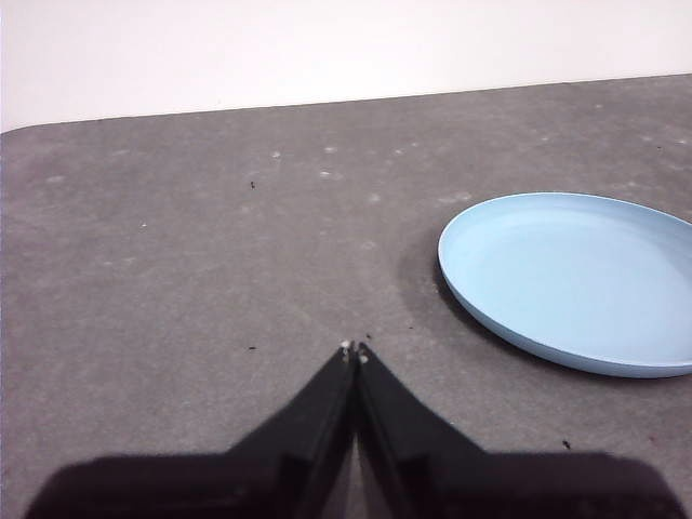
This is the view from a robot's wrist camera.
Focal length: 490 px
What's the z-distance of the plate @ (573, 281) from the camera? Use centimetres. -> 34.8 centimetres
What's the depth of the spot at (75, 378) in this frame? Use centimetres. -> 28.6 centimetres
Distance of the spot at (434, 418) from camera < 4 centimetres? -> no
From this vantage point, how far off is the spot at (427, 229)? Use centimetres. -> 42.6 centimetres
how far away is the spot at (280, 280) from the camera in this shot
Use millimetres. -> 364 millimetres
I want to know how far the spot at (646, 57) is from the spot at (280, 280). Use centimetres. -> 79.7 centimetres
